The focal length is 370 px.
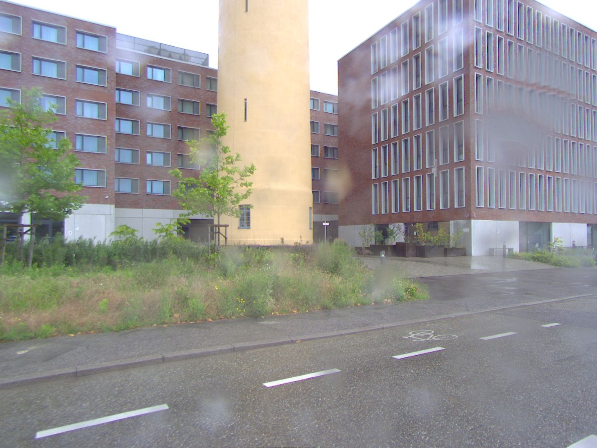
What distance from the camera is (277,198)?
29947mm

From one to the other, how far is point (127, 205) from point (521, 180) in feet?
121

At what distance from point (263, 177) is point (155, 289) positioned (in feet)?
74.4

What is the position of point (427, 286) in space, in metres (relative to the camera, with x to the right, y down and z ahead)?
(3.87, 1.80, 11.12)

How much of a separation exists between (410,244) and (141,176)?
28.3 m

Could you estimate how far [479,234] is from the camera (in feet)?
92.8

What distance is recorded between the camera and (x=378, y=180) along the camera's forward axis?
119ft

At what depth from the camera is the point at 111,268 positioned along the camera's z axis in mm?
11844

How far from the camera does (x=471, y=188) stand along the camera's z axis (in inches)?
1098

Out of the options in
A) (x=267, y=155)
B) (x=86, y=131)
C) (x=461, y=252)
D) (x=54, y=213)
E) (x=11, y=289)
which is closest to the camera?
(x=11, y=289)

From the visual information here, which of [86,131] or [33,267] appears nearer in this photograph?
[33,267]

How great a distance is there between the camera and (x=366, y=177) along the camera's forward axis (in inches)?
1479

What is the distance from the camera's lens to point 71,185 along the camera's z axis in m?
12.7

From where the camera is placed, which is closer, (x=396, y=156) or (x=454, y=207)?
(x=454, y=207)

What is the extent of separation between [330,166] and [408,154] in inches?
740

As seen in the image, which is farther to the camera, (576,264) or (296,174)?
(296,174)

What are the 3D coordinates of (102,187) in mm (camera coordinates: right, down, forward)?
(-18098, -3180, 33335)

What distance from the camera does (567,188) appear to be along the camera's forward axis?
114 feet

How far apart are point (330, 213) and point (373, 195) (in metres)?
14.1

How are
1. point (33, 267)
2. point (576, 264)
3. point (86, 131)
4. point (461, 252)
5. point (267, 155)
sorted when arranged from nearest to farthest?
point (33, 267)
point (576, 264)
point (461, 252)
point (267, 155)
point (86, 131)

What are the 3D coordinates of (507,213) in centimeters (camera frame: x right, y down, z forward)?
(1668, -81, 2997)

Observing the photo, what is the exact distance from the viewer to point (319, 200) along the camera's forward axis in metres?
50.0

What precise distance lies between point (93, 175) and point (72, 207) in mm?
24200
